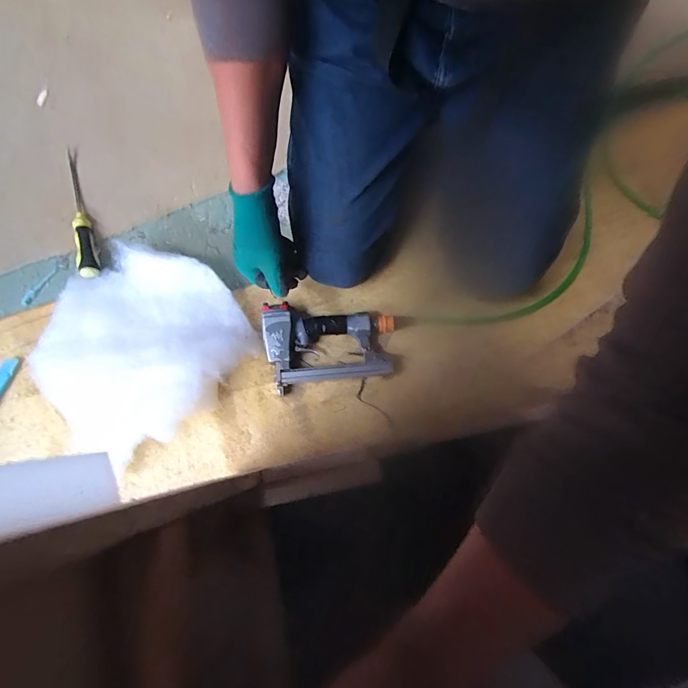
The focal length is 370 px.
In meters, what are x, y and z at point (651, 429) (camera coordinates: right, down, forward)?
(0.153, 0.043, 0.187)

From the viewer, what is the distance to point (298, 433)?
595mm

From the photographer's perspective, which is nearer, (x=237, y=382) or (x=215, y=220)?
(x=237, y=382)

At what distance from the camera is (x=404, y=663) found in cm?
23.4

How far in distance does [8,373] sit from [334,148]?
607 mm

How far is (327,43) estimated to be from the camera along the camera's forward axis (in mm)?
410

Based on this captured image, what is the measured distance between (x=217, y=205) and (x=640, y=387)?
663 mm

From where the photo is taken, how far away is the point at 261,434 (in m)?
0.58

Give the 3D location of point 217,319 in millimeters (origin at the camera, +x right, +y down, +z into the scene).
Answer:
(-202, -39, 597)

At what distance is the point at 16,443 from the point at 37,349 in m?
0.14

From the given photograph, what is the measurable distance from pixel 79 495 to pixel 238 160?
13.37 inches

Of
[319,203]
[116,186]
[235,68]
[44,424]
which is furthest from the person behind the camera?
[116,186]

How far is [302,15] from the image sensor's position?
398 millimetres

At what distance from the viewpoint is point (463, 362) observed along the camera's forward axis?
1.937 feet

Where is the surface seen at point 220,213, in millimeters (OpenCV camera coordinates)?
(-219, -231, 666)

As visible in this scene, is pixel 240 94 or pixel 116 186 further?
pixel 116 186

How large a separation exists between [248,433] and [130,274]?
31.7cm

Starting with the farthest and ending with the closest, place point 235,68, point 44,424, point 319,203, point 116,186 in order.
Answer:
point 116,186 > point 44,424 > point 319,203 > point 235,68

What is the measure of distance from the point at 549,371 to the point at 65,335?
0.75 metres

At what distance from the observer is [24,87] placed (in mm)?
696

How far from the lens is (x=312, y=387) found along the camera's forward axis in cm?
59.8

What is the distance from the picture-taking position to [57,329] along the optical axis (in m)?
0.58
